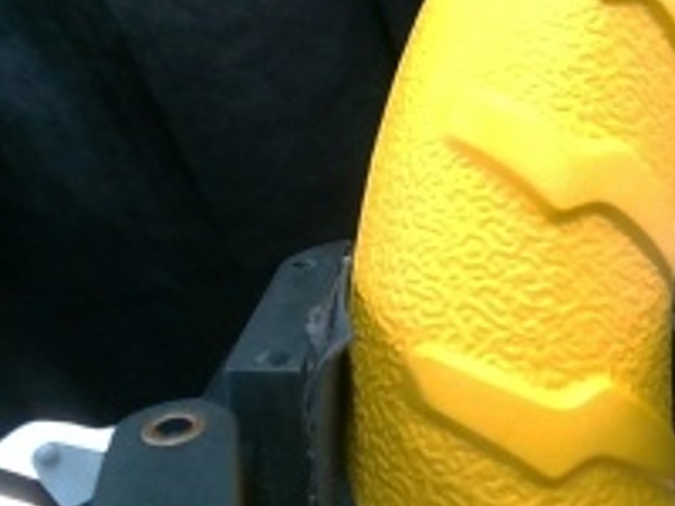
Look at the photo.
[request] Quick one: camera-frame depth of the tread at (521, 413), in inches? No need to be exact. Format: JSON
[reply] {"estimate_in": 3}
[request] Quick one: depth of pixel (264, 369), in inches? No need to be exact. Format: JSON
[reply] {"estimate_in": 3}
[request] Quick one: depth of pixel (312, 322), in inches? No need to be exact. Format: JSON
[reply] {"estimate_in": 3}
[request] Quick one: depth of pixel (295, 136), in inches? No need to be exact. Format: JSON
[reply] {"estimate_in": 46}
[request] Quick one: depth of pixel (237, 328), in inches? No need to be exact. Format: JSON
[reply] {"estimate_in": 52}
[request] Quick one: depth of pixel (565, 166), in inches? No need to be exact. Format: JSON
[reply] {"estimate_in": 3}
